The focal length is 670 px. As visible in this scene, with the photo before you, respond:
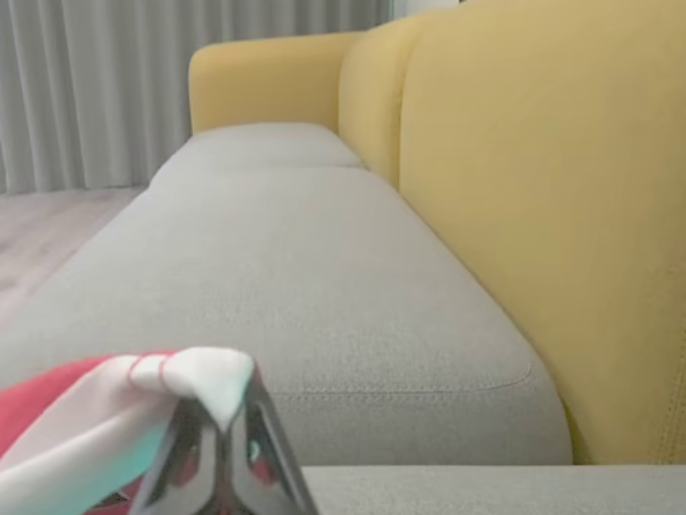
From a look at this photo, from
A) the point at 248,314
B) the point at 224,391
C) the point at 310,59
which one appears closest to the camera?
the point at 224,391

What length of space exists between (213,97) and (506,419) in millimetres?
2470

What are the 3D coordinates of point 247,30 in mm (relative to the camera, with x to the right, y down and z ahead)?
(-506, -1164, 3581)

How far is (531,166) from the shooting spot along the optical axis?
0.753m

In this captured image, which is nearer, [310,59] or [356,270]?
[356,270]

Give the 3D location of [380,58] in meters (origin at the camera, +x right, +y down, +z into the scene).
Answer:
(0.083, -0.491, 1.790)

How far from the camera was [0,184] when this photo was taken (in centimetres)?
360.3

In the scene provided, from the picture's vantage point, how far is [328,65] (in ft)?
8.975

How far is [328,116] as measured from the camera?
9.109 ft

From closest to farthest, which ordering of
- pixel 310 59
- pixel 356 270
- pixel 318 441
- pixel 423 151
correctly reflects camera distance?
1. pixel 318 441
2. pixel 356 270
3. pixel 423 151
4. pixel 310 59

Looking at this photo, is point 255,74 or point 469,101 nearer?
point 469,101

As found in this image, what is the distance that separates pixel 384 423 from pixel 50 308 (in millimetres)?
373

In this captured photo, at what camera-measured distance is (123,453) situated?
9.8 cm

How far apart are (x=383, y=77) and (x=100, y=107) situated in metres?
2.360

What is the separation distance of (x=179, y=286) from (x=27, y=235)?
7.181 ft

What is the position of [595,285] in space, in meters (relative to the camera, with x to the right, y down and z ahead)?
(0.204, 0.026, 0.597)

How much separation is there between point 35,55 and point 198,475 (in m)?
3.922

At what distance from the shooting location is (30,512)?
96 millimetres

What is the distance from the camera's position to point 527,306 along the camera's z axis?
2.375 feet

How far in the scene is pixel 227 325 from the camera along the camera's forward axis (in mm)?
608

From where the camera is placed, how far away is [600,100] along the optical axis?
1.995 feet

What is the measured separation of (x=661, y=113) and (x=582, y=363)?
0.205 metres

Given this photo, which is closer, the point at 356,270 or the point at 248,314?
the point at 248,314
